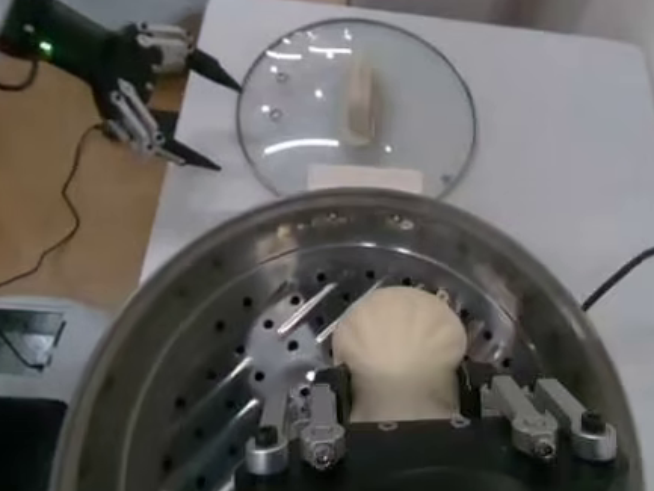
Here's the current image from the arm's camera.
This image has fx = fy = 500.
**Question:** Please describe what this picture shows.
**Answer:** A gripper holds a pale, bun-like object over a round metal pan with a perforated base, while a transparent lid lies on the white table beyond it and a second robotic gripper is visible at the upper left.

**Question:** Which of point (325, 14) and the baozi at (404, 342) is at the front, depth-wise?
**Answer:** baozi at (404, 342)

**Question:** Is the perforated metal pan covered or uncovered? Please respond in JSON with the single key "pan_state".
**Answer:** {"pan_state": "uncovered"}

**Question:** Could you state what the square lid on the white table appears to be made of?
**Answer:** The lid is round rather than square, and it appears to be made of clear glass.

